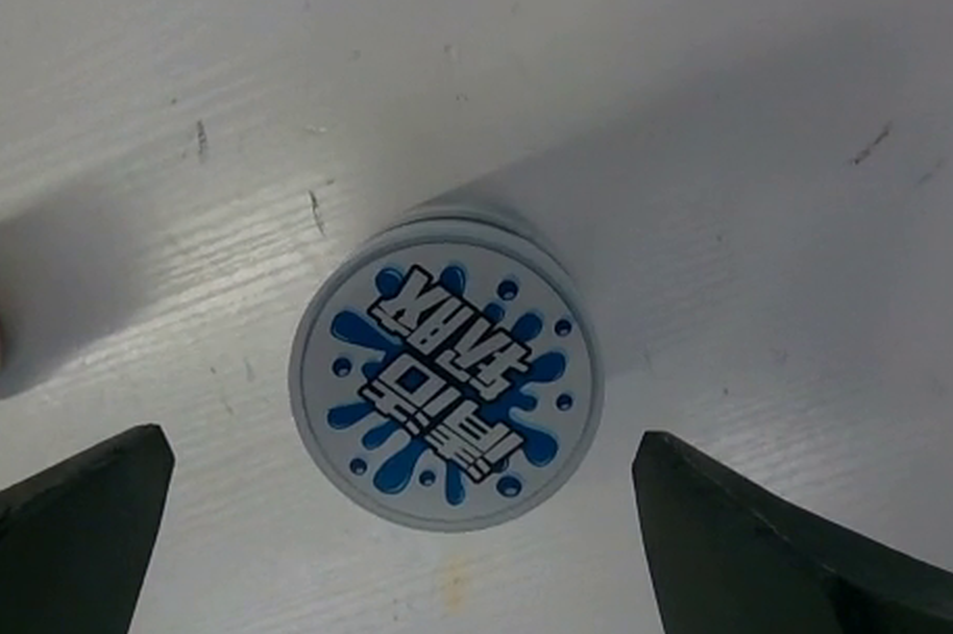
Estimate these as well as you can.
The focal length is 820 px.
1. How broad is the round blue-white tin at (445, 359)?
6.3 centimeters.
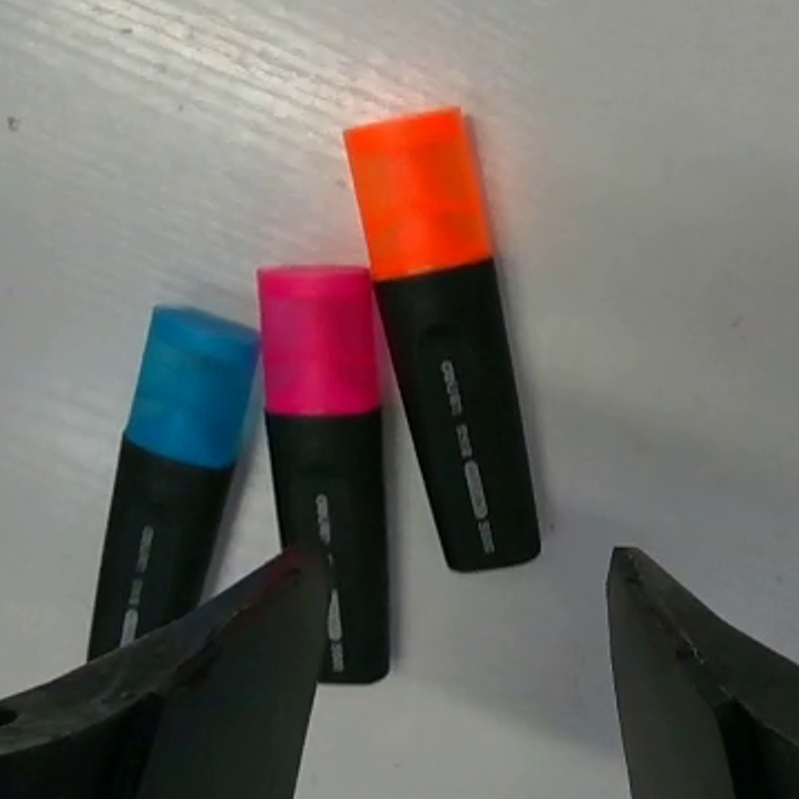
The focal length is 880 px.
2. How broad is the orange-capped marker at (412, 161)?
2.6 centimeters.
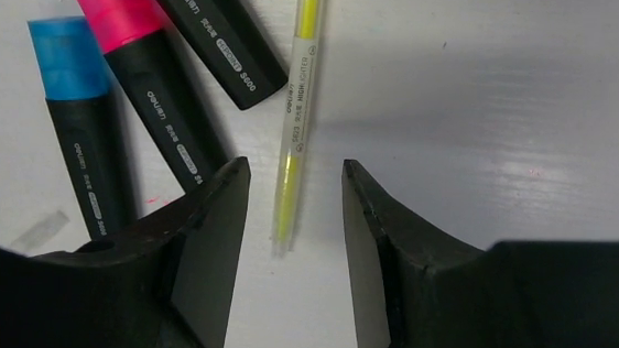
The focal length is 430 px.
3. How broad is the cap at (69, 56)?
2.4 centimeters.
